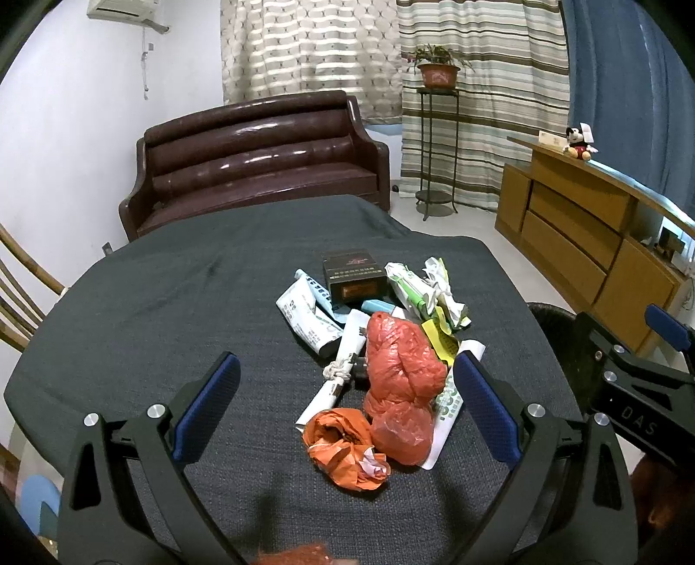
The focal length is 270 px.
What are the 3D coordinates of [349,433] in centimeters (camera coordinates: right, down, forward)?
(0.0, 8.6, 13.5)

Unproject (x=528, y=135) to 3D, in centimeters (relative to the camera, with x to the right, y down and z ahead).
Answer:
(126.2, -102.7, 136.5)

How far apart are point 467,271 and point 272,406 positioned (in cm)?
25.4

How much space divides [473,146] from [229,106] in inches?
75.10

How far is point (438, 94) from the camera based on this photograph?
1399 mm

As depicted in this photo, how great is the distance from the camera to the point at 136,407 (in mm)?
162

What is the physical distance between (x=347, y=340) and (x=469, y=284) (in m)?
0.16

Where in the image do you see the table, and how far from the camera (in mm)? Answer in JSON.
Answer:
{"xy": [130, 304], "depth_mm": 281}

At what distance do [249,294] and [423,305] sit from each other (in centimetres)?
18.9

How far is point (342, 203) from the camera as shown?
0.55m

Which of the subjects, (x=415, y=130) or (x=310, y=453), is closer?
(x=310, y=453)

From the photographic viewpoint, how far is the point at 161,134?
4.715 feet

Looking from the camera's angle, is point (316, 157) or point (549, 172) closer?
point (549, 172)

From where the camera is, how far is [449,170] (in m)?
1.86

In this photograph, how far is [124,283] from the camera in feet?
1.07

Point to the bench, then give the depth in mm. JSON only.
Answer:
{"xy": [173, 313], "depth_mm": 266}

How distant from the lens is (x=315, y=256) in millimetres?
344

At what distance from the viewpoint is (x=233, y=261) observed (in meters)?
0.34

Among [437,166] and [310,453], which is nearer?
[310,453]
